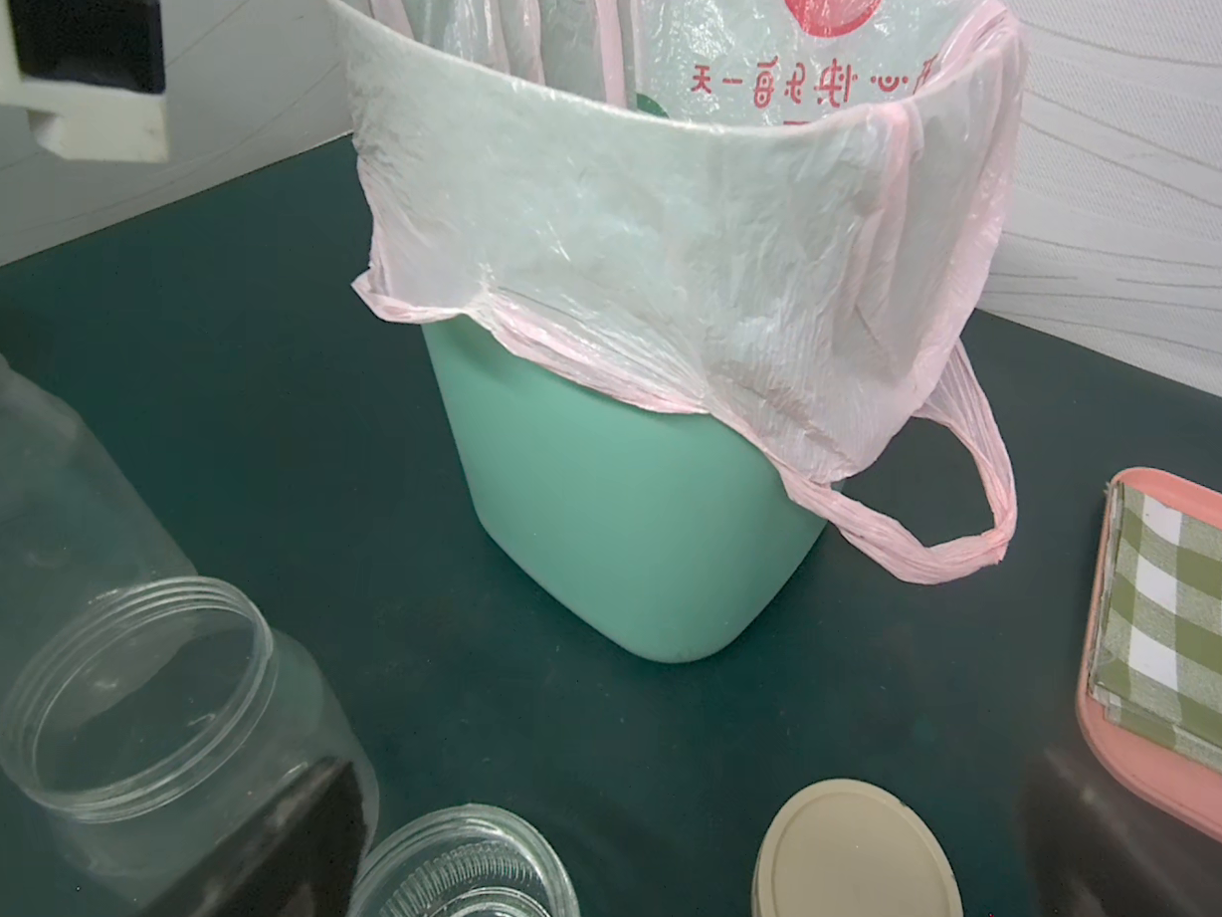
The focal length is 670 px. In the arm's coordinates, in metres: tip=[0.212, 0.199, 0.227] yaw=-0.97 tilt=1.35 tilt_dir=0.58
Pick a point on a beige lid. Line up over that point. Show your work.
Beige lid: pixel (857, 898)
Where the gripper would land: below the picture
Offset right in the picture ≈ 0.082 m
Offset up in the picture ≈ 0.051 m
Picture right, in the arm's axes = (cos(yaw), sin(yaw)) = (cos(-0.97), sin(-0.97)) = (0.565, -0.825)
Picture up, in the arm's axes = (-sin(yaw), cos(yaw)) = (0.825, 0.565)
Move = offset right × picture right + offset up × picture up = 0.082 × (0.565, -0.825) + 0.051 × (0.825, 0.565) = (0.088, -0.039) m
Target = tip + move = (0.212, 0.199) + (0.088, -0.039) = (0.300, 0.160) m
Length of the move = √(0.088² + (-0.039)²) = 0.096 m
Already lined up (within 0.02 m)? 0.096 ≥ 0.02, so no
